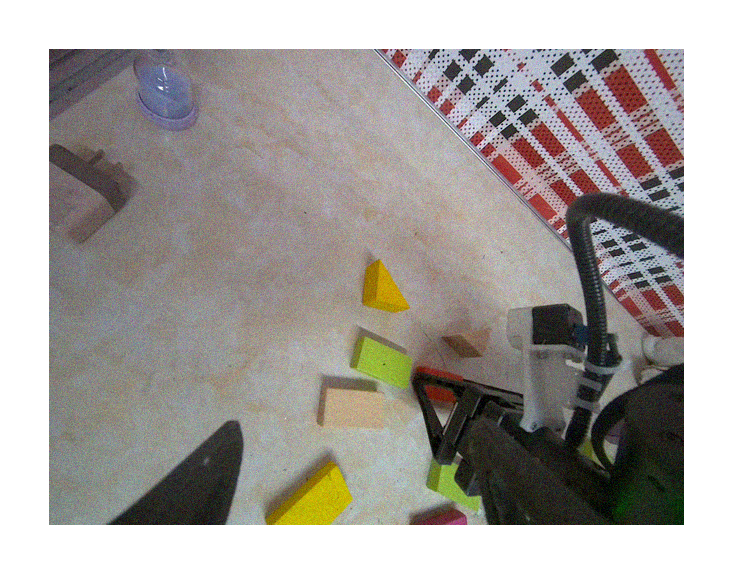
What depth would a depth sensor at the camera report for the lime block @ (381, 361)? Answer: Roughly 261 mm.
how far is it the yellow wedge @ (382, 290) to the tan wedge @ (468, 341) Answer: Roughly 120 mm.
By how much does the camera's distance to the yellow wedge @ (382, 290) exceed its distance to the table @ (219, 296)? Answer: Roughly 47 mm.
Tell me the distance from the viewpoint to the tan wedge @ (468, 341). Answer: Roughly 307 mm.
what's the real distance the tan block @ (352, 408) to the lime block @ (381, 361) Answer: Roughly 49 mm.
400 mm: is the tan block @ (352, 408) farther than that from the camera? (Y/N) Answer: N.
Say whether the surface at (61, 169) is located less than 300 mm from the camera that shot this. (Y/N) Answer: Y.
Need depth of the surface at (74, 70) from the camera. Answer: Roughly 202 mm.
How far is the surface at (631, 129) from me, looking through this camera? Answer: Roughly 416 mm.
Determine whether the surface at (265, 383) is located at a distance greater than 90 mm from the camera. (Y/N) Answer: Y.
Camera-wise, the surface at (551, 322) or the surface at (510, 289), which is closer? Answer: The surface at (551, 322).
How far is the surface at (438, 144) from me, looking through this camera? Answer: Roughly 416 mm.
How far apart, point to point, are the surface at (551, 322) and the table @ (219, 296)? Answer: Roughly 260 mm.
